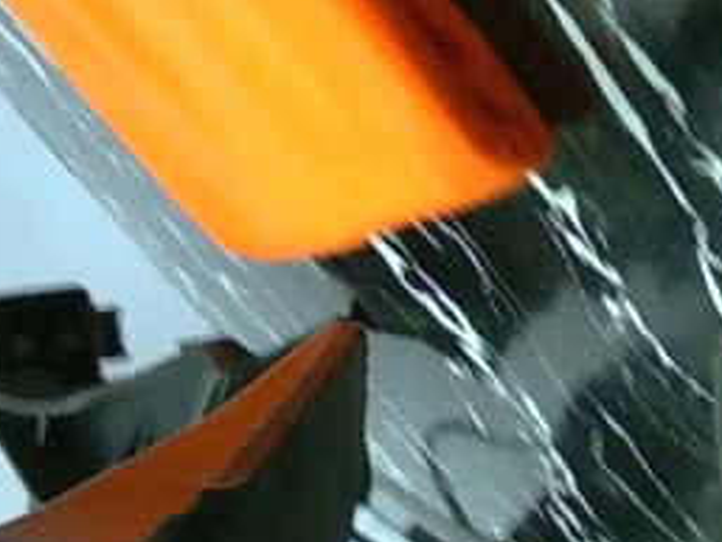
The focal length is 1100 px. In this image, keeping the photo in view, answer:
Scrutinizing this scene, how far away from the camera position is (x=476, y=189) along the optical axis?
0.501 ft

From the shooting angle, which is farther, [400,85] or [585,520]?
[585,520]

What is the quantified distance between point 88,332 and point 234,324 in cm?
17.4

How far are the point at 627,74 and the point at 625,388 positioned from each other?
8.9 centimetres

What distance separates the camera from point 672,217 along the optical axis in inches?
5.30

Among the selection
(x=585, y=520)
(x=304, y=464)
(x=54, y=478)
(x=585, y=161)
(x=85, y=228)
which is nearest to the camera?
(x=304, y=464)

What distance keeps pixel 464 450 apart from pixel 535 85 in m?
0.237

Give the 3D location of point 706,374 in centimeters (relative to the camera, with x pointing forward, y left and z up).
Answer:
(16.2, -5.2, -1.6)

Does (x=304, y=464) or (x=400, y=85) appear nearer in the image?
(x=304, y=464)

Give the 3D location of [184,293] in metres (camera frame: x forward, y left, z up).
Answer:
(0.714, 0.107, -0.013)

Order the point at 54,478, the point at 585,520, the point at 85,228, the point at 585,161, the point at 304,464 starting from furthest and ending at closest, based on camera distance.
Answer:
the point at 85,228
the point at 54,478
the point at 585,520
the point at 585,161
the point at 304,464

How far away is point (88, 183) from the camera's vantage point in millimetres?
709

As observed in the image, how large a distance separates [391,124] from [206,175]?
128 mm

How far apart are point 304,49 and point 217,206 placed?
0.137 m

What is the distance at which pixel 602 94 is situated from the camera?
0.128m

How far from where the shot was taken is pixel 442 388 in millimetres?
317

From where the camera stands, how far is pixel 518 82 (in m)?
0.142

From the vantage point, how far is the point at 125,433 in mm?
354

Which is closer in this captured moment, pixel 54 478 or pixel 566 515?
pixel 566 515

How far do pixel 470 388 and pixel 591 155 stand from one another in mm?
156

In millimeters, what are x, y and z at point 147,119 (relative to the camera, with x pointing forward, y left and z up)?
(281, 51, 38)

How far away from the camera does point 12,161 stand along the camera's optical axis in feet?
2.598

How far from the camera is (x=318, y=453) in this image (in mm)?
114
